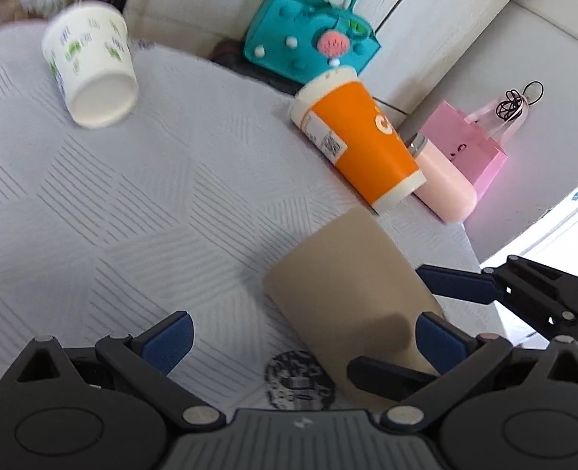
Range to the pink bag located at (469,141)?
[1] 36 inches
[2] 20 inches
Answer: 1
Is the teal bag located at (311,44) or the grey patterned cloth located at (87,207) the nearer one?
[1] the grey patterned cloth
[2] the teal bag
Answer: 1
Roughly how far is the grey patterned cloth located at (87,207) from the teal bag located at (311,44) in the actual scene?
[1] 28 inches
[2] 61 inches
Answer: 1
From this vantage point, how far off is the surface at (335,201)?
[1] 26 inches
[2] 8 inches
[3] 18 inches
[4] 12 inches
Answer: 4
